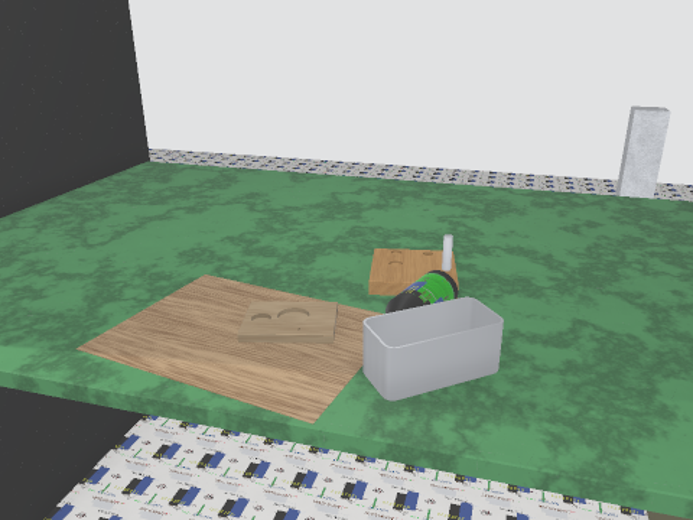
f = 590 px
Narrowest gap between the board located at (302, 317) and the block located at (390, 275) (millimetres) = 78
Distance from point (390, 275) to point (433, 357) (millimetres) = 312
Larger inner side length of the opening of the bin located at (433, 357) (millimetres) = 171
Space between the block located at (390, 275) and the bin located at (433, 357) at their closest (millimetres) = 152
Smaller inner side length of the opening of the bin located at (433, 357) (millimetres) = 80
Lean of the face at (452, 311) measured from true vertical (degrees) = 0
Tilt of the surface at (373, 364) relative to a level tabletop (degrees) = 90
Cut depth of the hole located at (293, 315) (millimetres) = 7
